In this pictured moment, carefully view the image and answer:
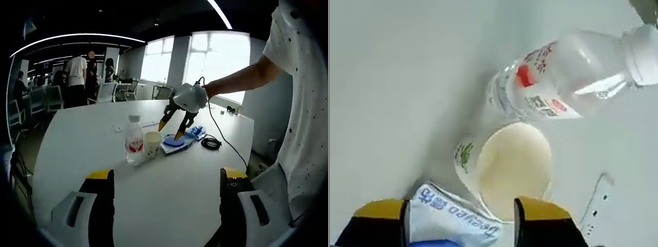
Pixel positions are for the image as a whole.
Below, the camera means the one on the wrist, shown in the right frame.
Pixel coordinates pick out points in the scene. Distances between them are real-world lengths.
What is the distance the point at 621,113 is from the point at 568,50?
303 millimetres

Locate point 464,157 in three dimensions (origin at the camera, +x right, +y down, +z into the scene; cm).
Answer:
(-2.4, 2.8, 18.1)

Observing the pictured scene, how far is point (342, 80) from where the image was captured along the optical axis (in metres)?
0.169

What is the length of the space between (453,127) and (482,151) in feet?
0.255

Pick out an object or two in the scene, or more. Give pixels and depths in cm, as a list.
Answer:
- table (341, 45): 16.7 cm
- bottle (570, 77): 13.0 cm
- white power strip (594, 206): 32.4 cm
- cup (513, 171): 16.2 cm

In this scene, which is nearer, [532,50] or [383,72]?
[383,72]

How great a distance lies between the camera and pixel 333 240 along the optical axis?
0.515 ft

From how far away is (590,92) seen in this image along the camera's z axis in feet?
0.415

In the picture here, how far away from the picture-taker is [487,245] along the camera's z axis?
21.8 cm

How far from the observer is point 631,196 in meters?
0.389

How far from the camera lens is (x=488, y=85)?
0.239m

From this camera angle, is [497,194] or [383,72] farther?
[383,72]

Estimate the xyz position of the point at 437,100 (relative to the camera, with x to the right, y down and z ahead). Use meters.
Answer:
(-0.056, -0.023, 0.213)

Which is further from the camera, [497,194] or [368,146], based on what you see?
[368,146]

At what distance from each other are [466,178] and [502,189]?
0.034m

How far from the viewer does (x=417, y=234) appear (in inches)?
7.70

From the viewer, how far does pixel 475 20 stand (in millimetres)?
234

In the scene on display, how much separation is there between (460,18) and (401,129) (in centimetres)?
13.8
